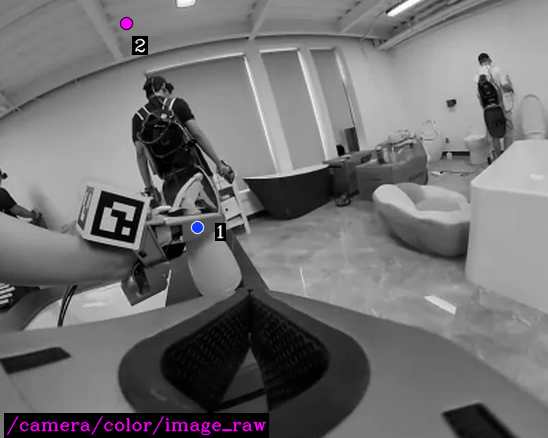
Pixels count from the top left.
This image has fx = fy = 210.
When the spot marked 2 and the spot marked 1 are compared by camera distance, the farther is the spot marked 2.
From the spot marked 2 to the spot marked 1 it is 2.9 meters.
